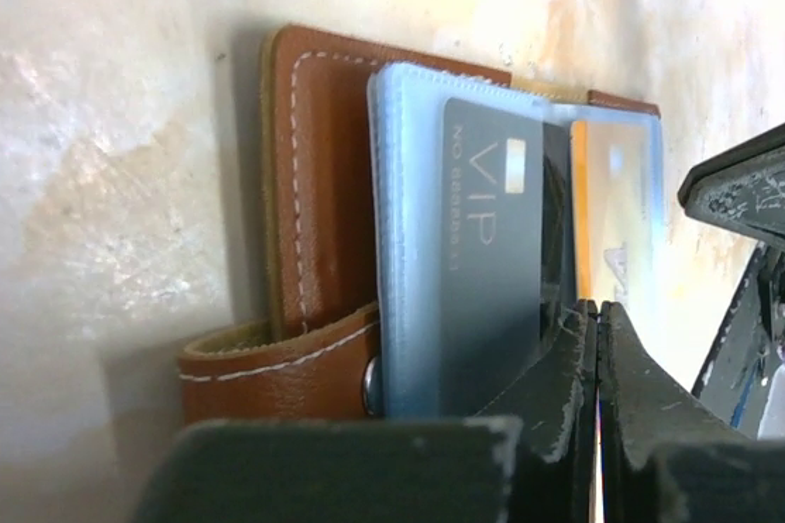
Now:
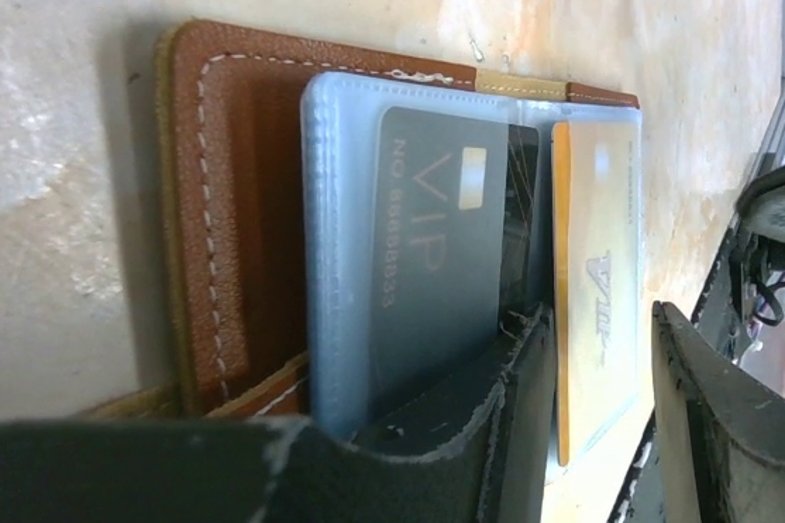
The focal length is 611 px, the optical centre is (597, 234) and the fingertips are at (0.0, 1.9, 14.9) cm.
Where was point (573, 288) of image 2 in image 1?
[593, 274]
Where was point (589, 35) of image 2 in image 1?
[612, 49]
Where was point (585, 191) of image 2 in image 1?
[601, 185]
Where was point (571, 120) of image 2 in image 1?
[589, 120]
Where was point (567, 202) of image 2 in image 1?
[585, 193]
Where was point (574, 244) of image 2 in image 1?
[592, 233]
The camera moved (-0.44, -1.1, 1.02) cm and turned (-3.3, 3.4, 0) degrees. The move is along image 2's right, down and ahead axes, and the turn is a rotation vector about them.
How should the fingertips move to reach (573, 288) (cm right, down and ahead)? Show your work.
Same point in image 1: (593, 274)
Lens distortion: small
With the camera's turn undone = (593, 274) rotated by (3.3, -3.4, 0) degrees = (557, 239)
Shift in y = 239 - 288 = -49 px
Pixels from centre = 239 - 234 = 5 px
Depth = (focal length * move down - pixels from centre * move ahead) / shift = (611 * (-1.1) - 5 * 1.02) / (-49) = (-672.1 - 5.1) / (-49) = -677.2 / (-49) = 13.8 cm
Right of the camera = (x - centre x) * depth / focal length = (573 - 597) * 13.8 / 611 = -0.5 cm
Down from the camera = (y - centre y) * depth / focal length = (288 - 234) * 13.8 / 611 = 1.2 cm
Offset = (right, down, depth) - fingertips = (-0.5, 1.2, 13.8) - (0.0, 1.9, 14.9) = (-0.5, -0.7, -1.1) cm
Between the fingers? maybe
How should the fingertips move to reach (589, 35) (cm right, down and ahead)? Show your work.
Same point in image 1: (612, 49)
Lens distortion: small
With the camera's turn undone = (612, 49) rotated by (3.3, -3.4, 0) degrees = (576, 10)
Shift in y = 10 - 35 = -25 px
Pixels from centre = 10 - 234 = -224 px
Depth = (focal length * move down - pixels from centre * move ahead) / shift = (611 * (-1.1) - (-224) * 1.02) / (-25) = (-672.1 - (-228.48)) / (-25) = -443.62 / (-25) = 17.7 cm
Right of the camera = (x - centre x) * depth / focal length = (589 - 597) * 17.7 / 611 = -0.2 cm
Down from the camera = (y - centre y) * depth / focal length = (35 - 234) * 17.7 / 611 = -5.8 cm
Offset = (right, down, depth) - fingertips = (-0.2, -5.8, 17.7) - (0.0, 1.9, 14.9) = (-0.2, -7.7, 2.8) cm
Between the fingers? no
